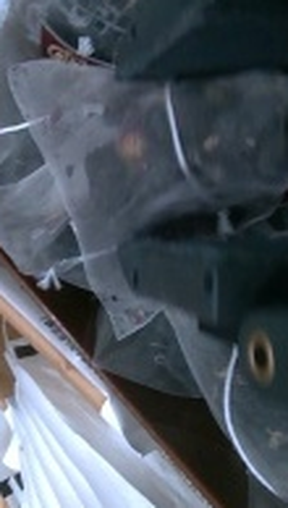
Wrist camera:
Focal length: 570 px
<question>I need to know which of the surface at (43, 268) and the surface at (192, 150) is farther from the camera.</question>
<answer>Between the surface at (43, 268) and the surface at (192, 150), the object deeper in the scene is the surface at (43, 268).</answer>
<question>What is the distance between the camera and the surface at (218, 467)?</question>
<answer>The distance between the lens and the surface at (218, 467) is 10.8 centimeters.</answer>
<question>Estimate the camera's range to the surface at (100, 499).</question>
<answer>In camera coordinates, the surface at (100, 499) has a depth of 11.5 centimeters.</answer>
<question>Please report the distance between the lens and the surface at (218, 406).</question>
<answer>The camera's distance to the surface at (218, 406) comes out to 11.5 centimeters.</answer>
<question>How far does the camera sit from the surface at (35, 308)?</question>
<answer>From the viewpoint of this photo, the surface at (35, 308) is 12.5 centimeters away.</answer>
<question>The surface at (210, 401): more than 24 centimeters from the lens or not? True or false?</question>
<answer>False</answer>
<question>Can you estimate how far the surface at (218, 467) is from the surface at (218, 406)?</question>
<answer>The direct distance between the surface at (218, 406) and the surface at (218, 467) works out to 1.1 centimeters.</answer>
